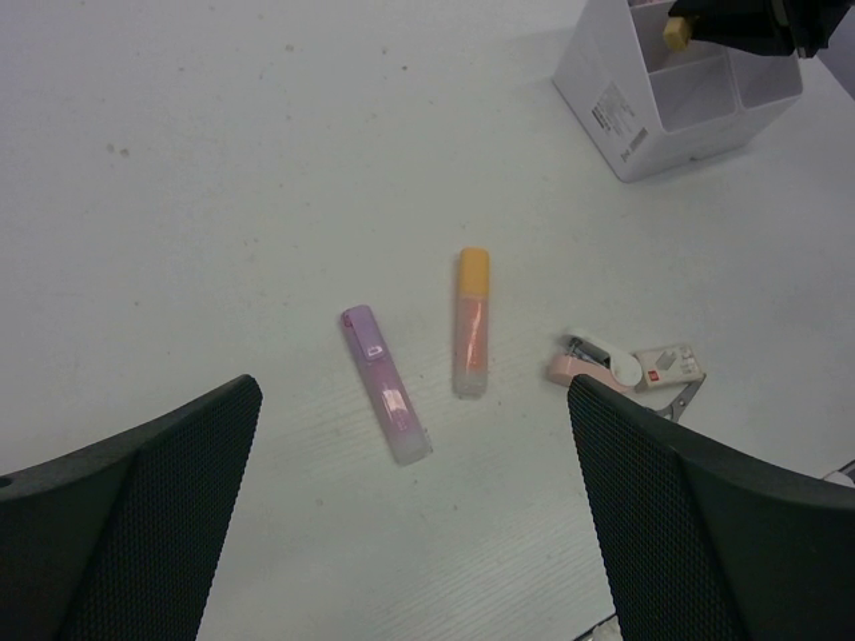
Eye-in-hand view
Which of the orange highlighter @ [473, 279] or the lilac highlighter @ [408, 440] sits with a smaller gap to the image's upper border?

the orange highlighter

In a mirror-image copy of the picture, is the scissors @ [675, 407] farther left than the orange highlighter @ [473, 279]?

yes

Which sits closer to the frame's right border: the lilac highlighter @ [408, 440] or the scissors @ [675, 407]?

the scissors

